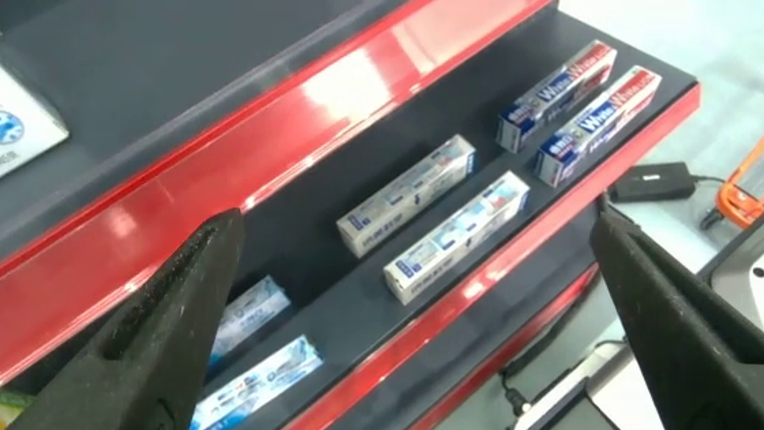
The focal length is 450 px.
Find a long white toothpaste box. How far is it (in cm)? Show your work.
Position in the image: (562, 89)
Edges: (498, 142), (613, 47)
Size in the image = √((613 - 498)² + (142 - 47)²) = 149 px
Real size ≈ 24.3 cm
Depth = focal length × real size / size in the image = 450 × 24.3 / 149 = 73.4 cm
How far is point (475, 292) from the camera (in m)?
0.62
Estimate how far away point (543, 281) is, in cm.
100.8
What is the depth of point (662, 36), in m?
1.49
